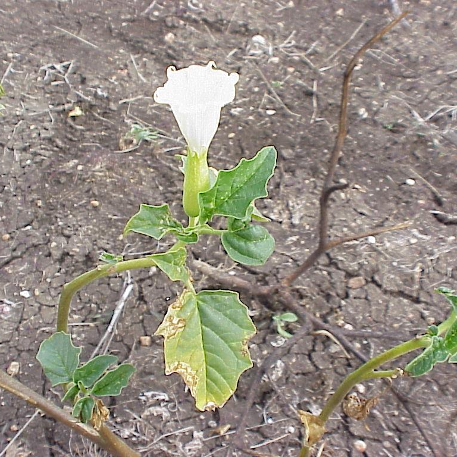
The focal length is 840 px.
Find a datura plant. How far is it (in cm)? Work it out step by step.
Position in the image: (206, 200)
Endpoints: (196, 405), (223, 71)
Size in pixels = sqrt((223 - 196)**2 + (405 - 71)**2) = 335 px
True size ~ 16.1 cm
Depth = focal length * true size / size in pixels = 840 * 16.1 / 335 = 40.4 cm
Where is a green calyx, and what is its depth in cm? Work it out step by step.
Position in the image: (194, 181)
Endpoints: (190, 217), (199, 152)
Size in pixels = sqrt((199 - 190)**2 + (217 - 152)**2) = 66 px
True size ~ 3.2 cm
Depth = focal length * true size / size in pixels = 840 * 3.2 / 66 = 40.7 cm
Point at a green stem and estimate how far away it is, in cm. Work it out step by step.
Position in the image: (366, 371)
Endpoints: (319, 416), (425, 337)
Size in pixels = sqrt((425 - 319)**2 + (416 - 337)**2) = 132 px
True size ~ 6.9 cm
Depth = focal length * true size / size in pixels = 840 * 6.9 / 132 = 43.9 cm
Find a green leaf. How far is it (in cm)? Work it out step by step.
Position in the image: (207, 344)
Endpoints: (204, 291), (211, 409)
Size in pixels = sqrt((211 - 204)**2 + (409 - 291)**2) = 118 px
True size ~ 5.7 cm
Depth = focal length * true size / size in pixels = 840 * 5.7 / 118 = 40.6 cm
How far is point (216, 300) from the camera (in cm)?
41.1
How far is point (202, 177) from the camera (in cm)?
41.4
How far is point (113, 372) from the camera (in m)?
0.464
